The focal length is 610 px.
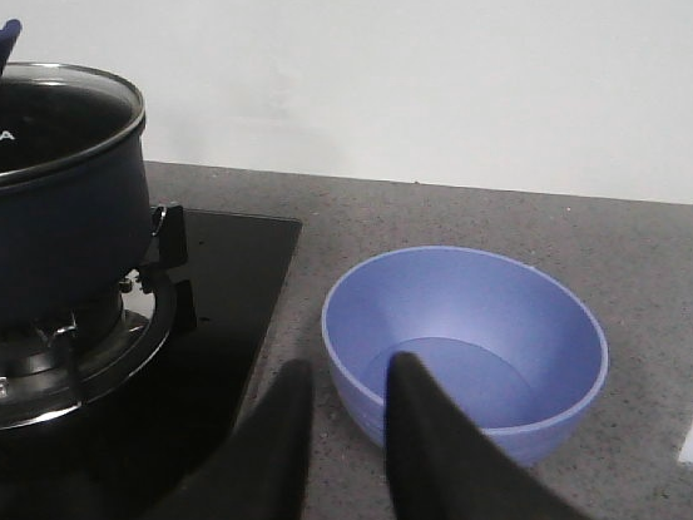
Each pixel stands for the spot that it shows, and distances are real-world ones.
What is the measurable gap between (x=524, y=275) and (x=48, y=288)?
0.267 m

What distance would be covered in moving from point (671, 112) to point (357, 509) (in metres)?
0.458

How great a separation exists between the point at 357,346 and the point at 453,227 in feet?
0.711

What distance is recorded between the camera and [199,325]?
1.390 feet

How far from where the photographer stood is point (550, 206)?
596mm

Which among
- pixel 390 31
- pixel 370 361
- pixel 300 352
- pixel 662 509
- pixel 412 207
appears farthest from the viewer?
pixel 412 207

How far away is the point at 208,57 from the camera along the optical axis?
57.2cm

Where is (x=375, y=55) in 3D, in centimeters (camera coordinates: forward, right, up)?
(55.6, 2.6, 18.7)

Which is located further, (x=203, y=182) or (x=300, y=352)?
(x=203, y=182)

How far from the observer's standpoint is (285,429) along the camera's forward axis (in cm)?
8.7

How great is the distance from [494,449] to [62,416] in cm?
33.0

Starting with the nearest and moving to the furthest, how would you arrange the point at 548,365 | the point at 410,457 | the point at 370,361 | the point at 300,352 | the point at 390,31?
the point at 410,457 < the point at 548,365 < the point at 370,361 < the point at 300,352 < the point at 390,31

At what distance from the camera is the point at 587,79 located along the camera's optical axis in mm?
548

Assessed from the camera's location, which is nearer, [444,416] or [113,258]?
[444,416]

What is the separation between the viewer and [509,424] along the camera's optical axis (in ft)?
1.149

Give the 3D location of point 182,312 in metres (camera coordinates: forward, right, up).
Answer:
(0.434, -0.115, -0.037)

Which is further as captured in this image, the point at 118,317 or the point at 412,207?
the point at 412,207

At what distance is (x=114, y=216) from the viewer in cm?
33.0

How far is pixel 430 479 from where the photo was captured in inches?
2.95

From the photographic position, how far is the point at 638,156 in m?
0.584

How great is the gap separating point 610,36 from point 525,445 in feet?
1.320

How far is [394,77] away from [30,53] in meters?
0.348

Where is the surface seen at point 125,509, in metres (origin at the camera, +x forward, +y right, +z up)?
(0.308, -0.107, -0.121)
